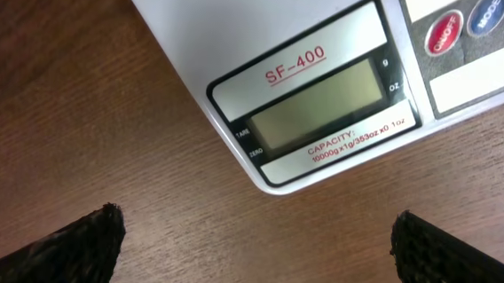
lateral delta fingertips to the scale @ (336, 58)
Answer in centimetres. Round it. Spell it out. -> three centimetres to the right
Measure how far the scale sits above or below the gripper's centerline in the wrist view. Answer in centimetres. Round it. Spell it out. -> five centimetres up
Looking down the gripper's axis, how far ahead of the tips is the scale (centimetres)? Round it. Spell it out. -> three centimetres
